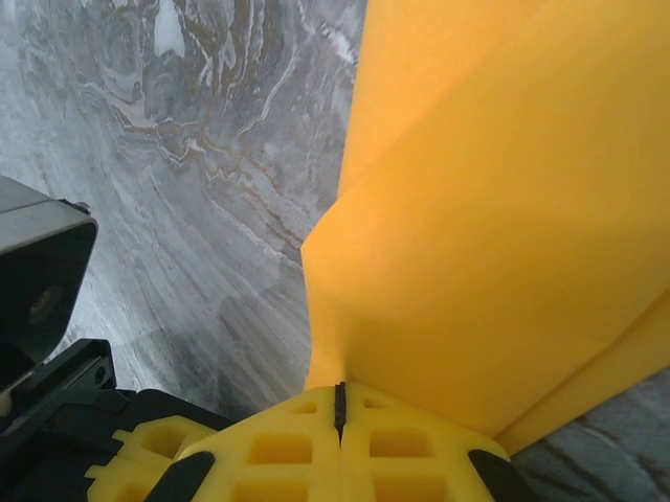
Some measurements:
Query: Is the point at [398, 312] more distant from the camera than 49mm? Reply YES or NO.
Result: YES
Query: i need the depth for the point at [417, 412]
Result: ~75mm
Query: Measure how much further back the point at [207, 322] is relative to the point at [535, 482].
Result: ~75mm
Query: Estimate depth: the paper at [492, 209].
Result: ~62mm
